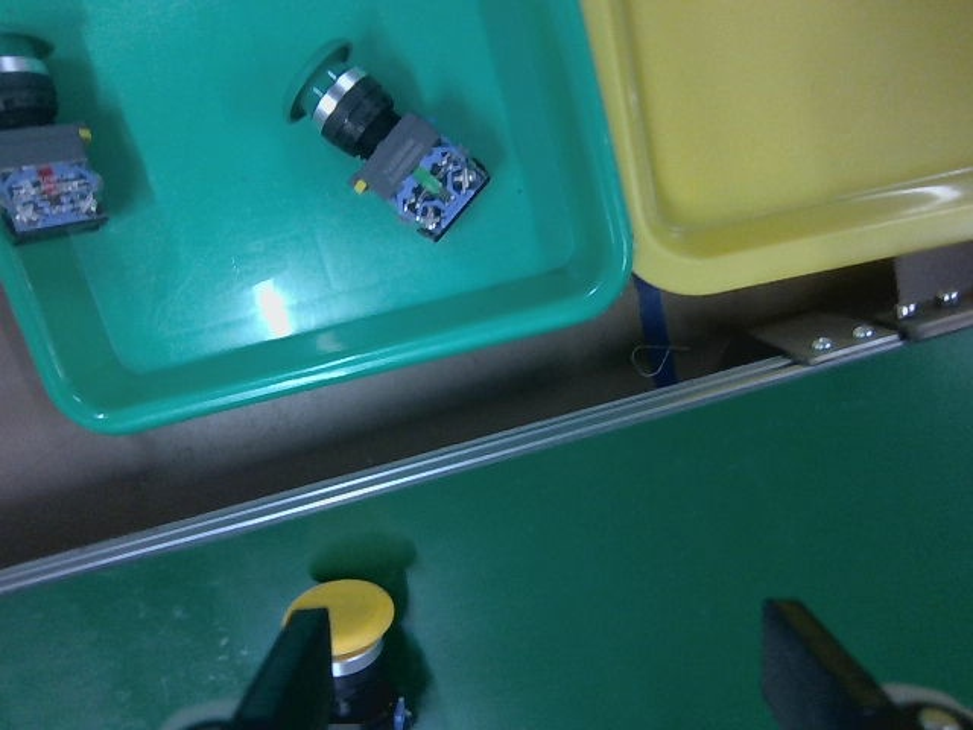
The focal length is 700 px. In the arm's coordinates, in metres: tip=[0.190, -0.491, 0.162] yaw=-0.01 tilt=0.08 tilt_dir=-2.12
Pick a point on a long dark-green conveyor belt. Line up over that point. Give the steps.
Long dark-green conveyor belt: pixel (579, 581)
Going straight down, the gripper lands at: (535, 482)
Gap right in the image ≈ 0.017 m
Gap up in the image ≈ -0.040 m
Image right, in the arm's axes = (cos(yaw), sin(yaw)) = (cos(-0.01), sin(-0.01)) = (1.000, -0.010)
Image up, in the arm's axes = (-sin(yaw), cos(yaw)) = (0.010, 1.000)
Move = gap right × image right + gap up × image up = 0.017 × (1.000, -0.010) + (-0.040) × (0.010, 1.000) = (0.017, -0.040) m
Goal = tip + move = (0.190, -0.491) + (0.017, -0.040) = (0.207, -0.531) m
Length of the move = √(0.017² + (-0.040)²) = 0.043 m
Already lined up (within 0.02 m)? 0.043 ≥ 0.02, so no
